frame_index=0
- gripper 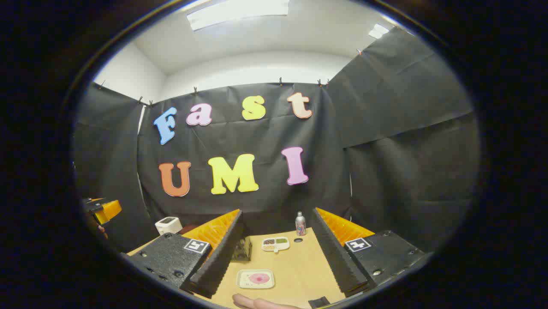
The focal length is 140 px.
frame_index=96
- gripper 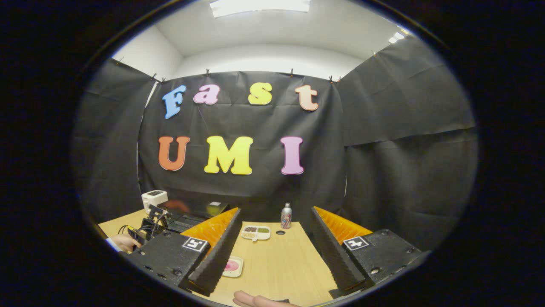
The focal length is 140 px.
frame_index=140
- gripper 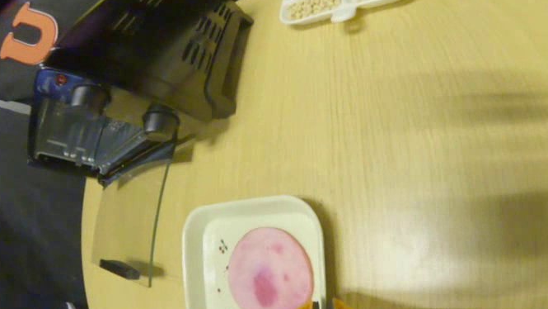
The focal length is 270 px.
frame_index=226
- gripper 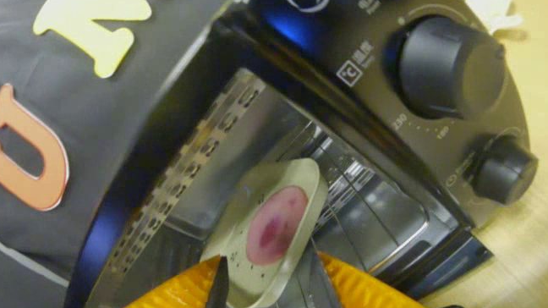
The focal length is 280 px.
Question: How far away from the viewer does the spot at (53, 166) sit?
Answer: 423mm.

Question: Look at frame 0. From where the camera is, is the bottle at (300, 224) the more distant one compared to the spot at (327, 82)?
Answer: No.

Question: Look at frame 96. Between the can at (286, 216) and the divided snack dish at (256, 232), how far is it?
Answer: Looks like 209mm.

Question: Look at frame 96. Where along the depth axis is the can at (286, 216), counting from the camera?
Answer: Approximately 730mm.

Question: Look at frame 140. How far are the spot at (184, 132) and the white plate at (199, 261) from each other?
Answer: Best guess: 146mm.

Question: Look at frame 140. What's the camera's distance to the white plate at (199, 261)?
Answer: 230mm.

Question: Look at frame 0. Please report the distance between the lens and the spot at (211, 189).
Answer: I'd estimate 863mm.

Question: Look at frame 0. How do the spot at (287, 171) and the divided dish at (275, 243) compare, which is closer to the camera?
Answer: the divided dish at (275, 243)

